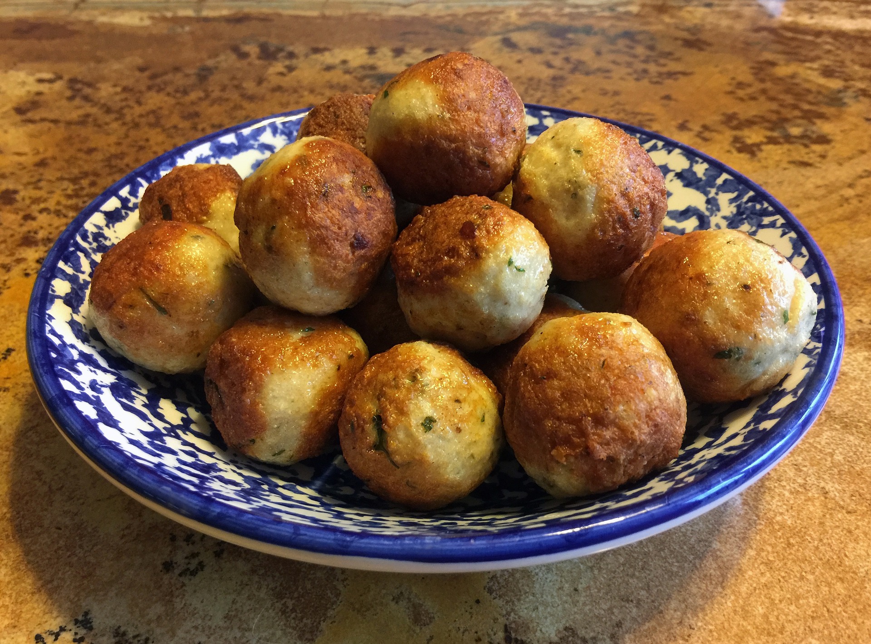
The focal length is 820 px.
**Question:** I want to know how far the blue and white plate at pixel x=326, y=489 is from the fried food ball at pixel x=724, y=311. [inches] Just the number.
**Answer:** 4.5

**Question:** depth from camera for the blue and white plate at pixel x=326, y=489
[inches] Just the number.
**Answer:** 8.6

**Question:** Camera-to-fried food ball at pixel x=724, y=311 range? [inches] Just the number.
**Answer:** 8.1

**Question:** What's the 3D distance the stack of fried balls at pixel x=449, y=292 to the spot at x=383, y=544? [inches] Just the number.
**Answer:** 2.6

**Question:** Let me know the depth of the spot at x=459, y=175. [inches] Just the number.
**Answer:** 8.8

